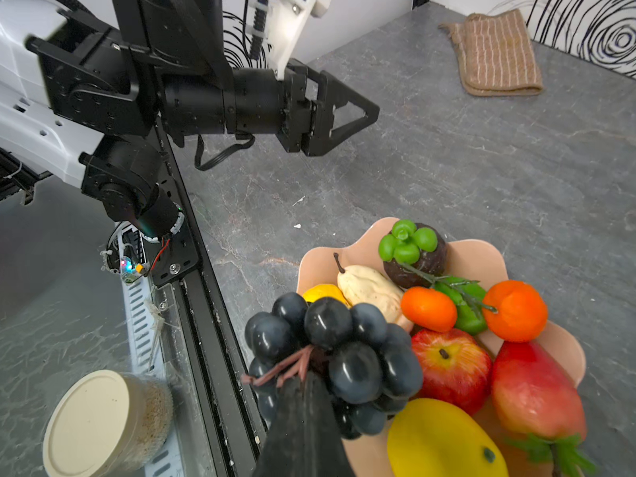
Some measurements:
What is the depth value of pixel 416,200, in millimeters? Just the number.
392

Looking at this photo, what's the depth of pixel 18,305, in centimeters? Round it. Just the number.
38

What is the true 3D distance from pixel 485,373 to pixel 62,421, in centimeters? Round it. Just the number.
37

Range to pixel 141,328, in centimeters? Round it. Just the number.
34

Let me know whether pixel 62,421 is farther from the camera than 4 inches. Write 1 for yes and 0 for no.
1

